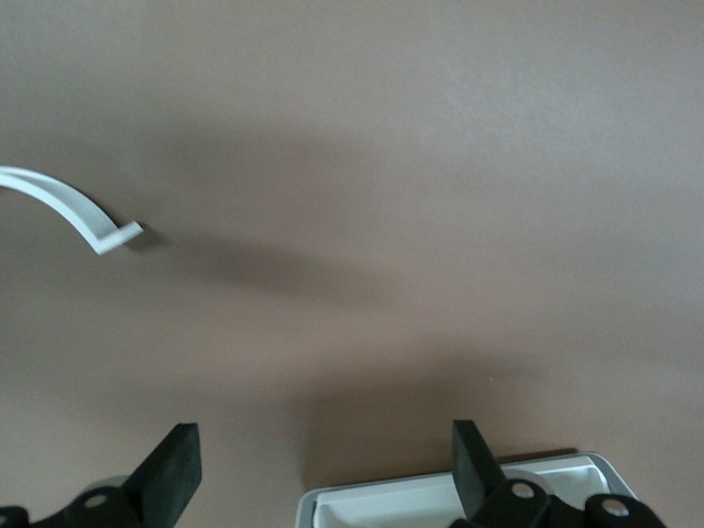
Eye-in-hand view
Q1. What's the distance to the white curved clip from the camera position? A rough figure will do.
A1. It's about 11in away.

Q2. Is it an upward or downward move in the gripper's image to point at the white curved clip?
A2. Move up in the image.

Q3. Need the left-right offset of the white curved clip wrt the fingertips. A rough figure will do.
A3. Just about 7in to the left.

